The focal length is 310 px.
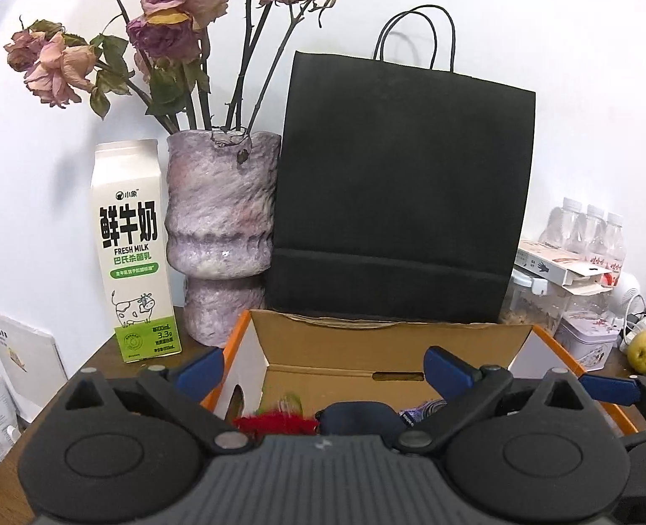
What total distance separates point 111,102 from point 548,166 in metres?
0.674

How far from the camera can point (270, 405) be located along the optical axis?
0.869ft

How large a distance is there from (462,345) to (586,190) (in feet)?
1.165

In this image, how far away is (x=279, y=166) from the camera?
0.933 feet

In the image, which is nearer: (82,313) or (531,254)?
(531,254)

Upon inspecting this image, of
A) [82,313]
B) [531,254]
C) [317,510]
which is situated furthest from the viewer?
[82,313]

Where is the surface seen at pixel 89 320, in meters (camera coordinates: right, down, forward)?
(-0.456, 0.109, 0.481)

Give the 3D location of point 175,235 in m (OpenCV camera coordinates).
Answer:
(-0.148, -0.028, 0.289)

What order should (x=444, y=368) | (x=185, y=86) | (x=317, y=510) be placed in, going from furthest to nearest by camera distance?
(x=185, y=86) → (x=444, y=368) → (x=317, y=510)

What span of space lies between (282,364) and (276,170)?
0.644 ft

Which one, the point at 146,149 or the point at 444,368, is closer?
the point at 444,368

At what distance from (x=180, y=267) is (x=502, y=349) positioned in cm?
36.5

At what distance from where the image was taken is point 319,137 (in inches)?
10.83

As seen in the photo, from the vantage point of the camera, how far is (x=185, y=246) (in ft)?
0.954

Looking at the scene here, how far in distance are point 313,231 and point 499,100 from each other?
9.11 inches

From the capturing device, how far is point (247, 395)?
0.239 m

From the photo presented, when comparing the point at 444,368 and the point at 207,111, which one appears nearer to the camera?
the point at 444,368

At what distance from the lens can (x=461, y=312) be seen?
0.308 metres

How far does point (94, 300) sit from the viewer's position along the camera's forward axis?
46.6cm

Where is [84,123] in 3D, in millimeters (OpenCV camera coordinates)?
(-393, -234, 367)

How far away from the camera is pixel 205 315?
329mm

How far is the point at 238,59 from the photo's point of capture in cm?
34.2

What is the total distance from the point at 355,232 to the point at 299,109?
129mm
